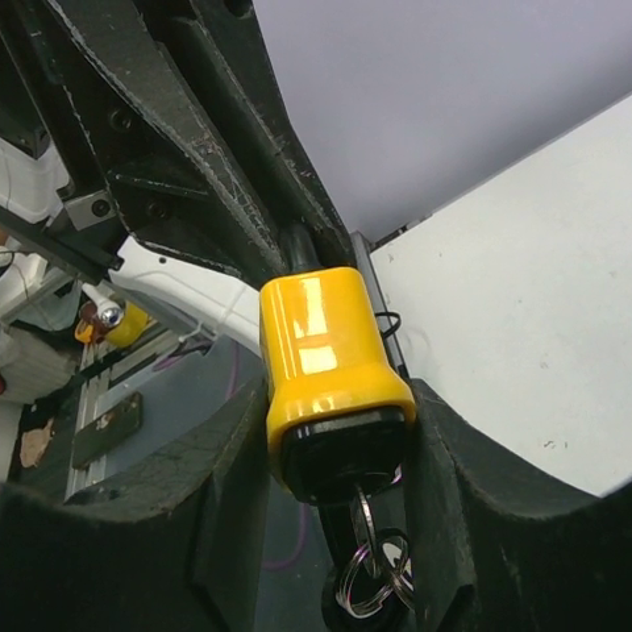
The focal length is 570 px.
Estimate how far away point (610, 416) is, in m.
0.515
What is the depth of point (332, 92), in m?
0.682
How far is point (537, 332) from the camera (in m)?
0.602
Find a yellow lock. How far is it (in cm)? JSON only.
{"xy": [341, 415], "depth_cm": 10.4}
